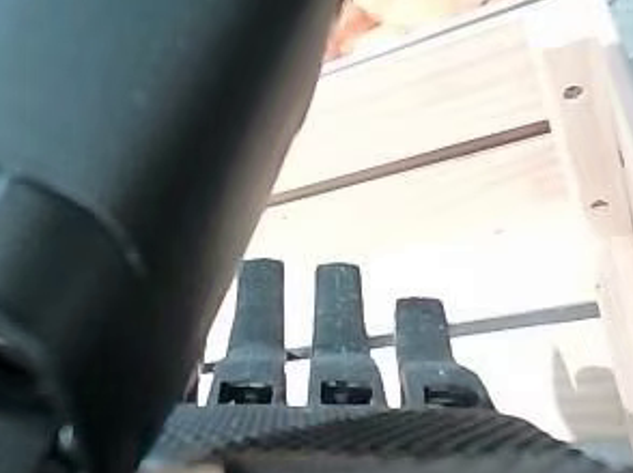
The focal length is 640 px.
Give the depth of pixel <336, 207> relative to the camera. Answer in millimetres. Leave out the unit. 371
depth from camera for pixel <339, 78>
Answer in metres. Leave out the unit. 0.309
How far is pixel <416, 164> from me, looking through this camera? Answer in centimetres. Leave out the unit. 34.5
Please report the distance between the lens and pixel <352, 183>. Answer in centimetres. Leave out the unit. 35.9
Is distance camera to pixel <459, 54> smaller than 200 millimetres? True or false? false
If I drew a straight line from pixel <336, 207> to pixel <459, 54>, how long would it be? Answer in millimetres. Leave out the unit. 116
